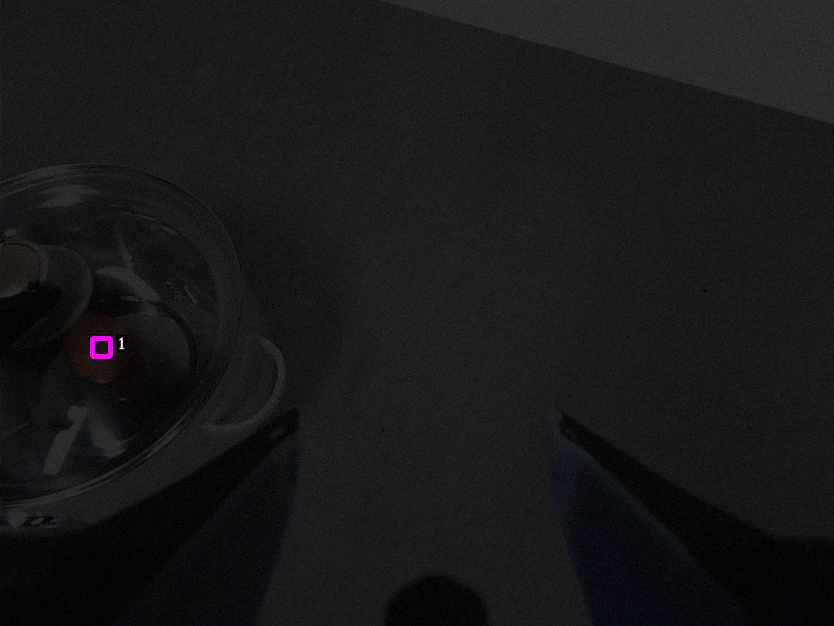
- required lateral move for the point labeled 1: Left.
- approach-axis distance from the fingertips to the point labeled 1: 27.3 cm.
